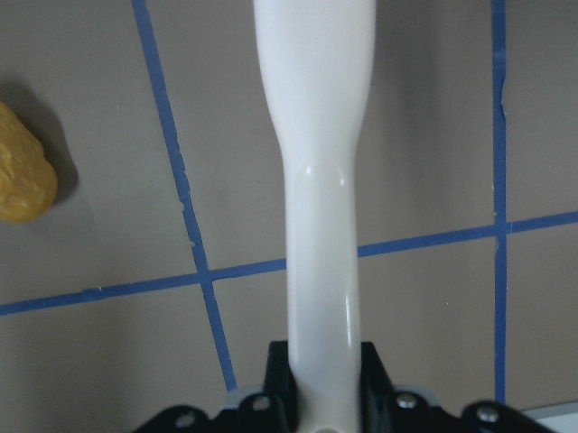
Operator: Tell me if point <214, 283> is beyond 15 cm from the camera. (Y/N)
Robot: Y
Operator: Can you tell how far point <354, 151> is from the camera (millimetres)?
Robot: 139
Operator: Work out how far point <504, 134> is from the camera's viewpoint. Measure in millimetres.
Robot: 319
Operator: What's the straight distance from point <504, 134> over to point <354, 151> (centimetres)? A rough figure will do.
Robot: 23
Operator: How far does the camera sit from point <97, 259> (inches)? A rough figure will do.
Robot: 13
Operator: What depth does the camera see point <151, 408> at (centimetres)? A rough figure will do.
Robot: 39
